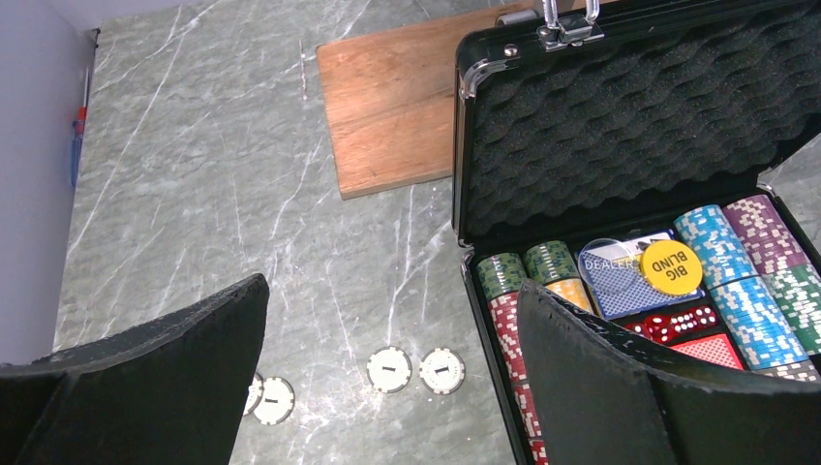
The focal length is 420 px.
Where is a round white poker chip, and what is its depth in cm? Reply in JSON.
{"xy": [388, 362], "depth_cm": 37.8}
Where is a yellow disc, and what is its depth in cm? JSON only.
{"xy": [671, 266], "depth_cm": 35.9}
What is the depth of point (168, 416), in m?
0.086
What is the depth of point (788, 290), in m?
0.338
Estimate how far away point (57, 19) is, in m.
0.567
